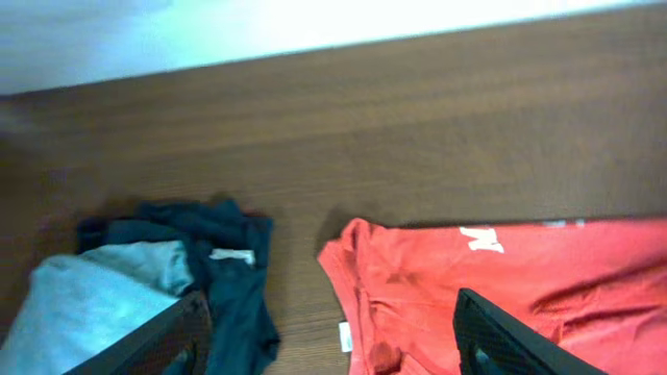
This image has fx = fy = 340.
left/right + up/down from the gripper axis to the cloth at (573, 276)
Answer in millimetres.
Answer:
288 millimetres to the right and 201 millimetres down
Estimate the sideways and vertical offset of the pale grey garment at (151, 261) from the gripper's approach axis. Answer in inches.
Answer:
8.3 inches to the left and 6.9 inches down
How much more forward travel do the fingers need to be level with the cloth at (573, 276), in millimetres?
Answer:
about 245 millimetres
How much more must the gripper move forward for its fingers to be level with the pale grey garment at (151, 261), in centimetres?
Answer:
about 24.1 centimetres
